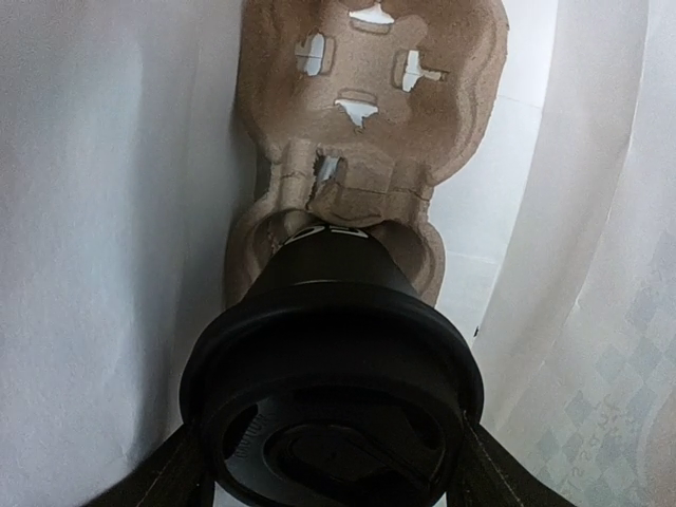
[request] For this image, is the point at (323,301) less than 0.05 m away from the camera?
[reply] no
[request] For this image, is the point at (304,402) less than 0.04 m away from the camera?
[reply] no
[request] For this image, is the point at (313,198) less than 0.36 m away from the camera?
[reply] yes
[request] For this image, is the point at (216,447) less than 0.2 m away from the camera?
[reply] yes
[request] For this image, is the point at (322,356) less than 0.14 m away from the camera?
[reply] yes
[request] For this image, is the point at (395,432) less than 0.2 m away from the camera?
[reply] yes
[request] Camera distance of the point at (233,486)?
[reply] 0.082 m
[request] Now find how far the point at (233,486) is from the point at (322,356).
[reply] 0.049 m
